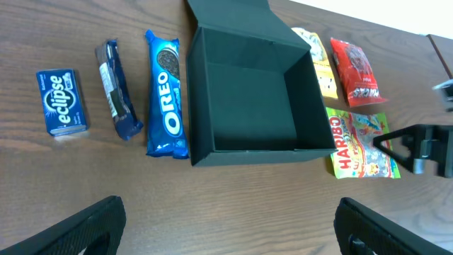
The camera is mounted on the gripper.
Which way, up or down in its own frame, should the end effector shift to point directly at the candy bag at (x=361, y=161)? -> down
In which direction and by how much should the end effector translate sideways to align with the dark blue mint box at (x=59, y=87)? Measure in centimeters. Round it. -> 20 to the left
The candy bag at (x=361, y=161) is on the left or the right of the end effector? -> right
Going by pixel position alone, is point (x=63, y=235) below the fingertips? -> yes
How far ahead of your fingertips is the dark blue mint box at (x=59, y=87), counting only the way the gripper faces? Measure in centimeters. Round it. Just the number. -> 19
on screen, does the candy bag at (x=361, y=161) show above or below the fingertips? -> above
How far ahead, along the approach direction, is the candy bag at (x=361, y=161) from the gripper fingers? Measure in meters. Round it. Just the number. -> 0.29
